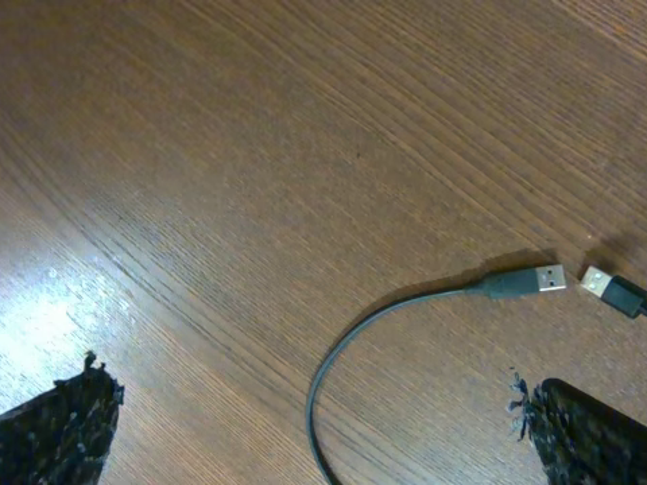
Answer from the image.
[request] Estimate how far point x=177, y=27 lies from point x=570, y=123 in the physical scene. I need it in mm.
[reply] Approx. 234 millimetres
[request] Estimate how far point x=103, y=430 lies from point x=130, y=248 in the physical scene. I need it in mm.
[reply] Approx. 218 millimetres
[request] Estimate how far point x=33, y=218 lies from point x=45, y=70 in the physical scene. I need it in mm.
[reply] Approx. 101 millimetres
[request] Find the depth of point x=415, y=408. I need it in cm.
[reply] Approx. 24.8 centimetres
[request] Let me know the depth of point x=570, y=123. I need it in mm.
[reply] Approx. 218 millimetres
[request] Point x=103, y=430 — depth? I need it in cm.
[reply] Approx. 8.9 centimetres
